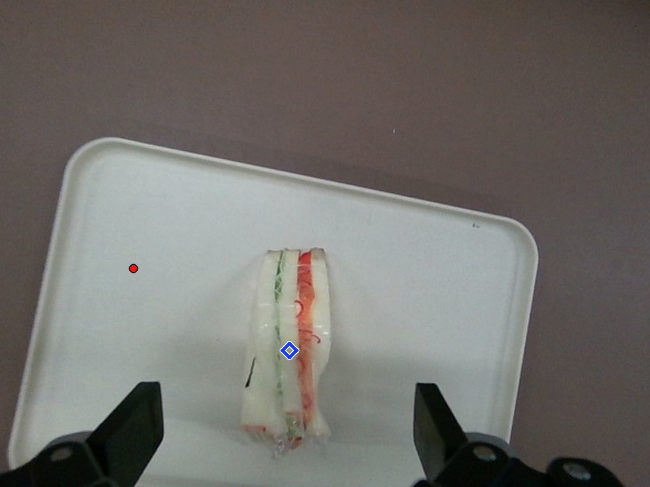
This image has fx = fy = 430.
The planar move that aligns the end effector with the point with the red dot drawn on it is 13.1 centimeters left and 1.2 centimeters up.
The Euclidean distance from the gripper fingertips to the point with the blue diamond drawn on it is 10.2 centimeters.
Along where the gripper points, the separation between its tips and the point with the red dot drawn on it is 16.7 centimeters.
